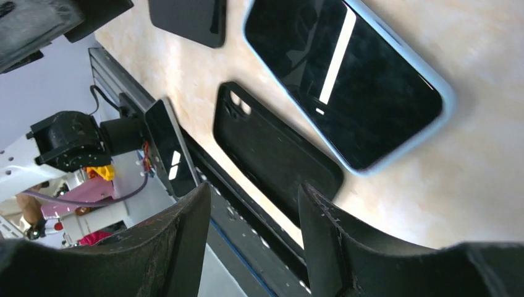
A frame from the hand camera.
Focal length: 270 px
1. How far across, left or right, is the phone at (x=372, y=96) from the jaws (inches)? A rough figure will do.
Right by 3 inches.
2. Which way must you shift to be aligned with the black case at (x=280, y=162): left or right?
Right.
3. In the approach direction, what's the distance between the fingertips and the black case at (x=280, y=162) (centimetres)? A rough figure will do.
Roughly 6 centimetres.
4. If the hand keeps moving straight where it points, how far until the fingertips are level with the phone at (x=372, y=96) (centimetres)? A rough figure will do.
Roughly 4 centimetres.
